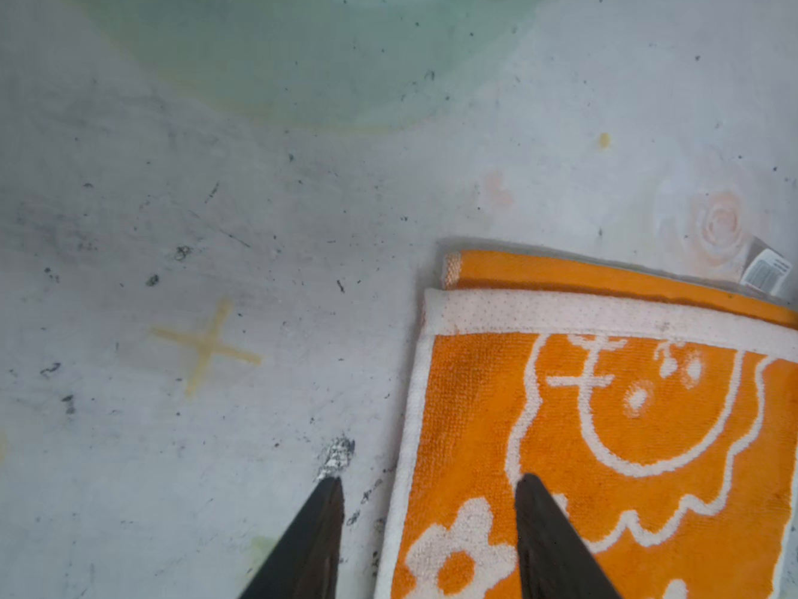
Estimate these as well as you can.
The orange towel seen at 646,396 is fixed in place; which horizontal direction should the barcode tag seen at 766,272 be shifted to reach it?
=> Left
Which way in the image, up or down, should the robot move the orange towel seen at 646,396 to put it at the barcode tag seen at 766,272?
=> Up
